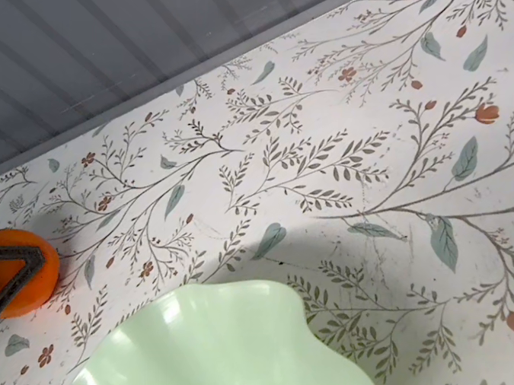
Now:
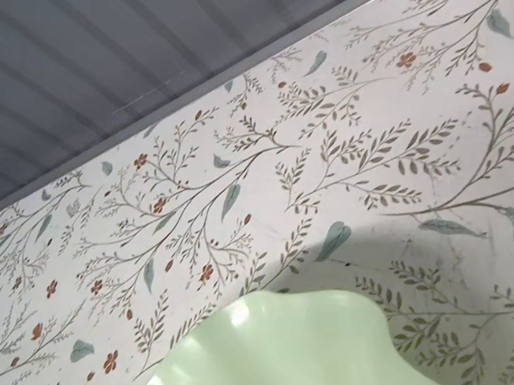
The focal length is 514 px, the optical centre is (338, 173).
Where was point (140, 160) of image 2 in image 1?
[87, 159]
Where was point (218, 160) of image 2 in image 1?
[164, 161]
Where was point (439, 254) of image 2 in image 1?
[364, 255]
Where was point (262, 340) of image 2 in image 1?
[191, 331]
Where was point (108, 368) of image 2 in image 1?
[43, 362]
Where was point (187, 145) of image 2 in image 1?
[135, 146]
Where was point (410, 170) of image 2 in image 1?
[343, 176]
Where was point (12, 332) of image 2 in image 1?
out of view
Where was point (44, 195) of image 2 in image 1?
out of view
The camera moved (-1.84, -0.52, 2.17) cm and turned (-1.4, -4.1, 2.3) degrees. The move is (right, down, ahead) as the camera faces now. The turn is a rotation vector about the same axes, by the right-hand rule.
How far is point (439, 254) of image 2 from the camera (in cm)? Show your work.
Same point in image 1: (364, 255)
Lens distortion: small
With the camera's turn undone = (364, 255) rotated by (1.4, 4.1, -2.3) degrees = (404, 241)
Disparity in x = 404 - 439 = -35 px
Pixels from centre = 404 - 338 = 66 px
Depth = (focal length · move right - pixels from centre · move ahead) / disparity = (514 · (-1.84) - 66 · 2.17) / (-35) = (-945.76 - 143.22) / (-35) = -1088.98 / (-35) = 31.1 cm
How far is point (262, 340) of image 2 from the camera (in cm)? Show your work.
Same point in image 1: (191, 331)
Lens distortion: small, but non-square pixels can throw off triangulation
Depth by eye ≈ 28.2 cm
